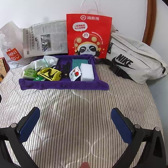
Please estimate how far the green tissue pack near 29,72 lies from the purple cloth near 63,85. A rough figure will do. About 0.18 meters.
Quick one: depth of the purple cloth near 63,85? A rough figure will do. Approximately 0.33 meters.
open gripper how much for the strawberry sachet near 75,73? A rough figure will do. About 0.06 meters.
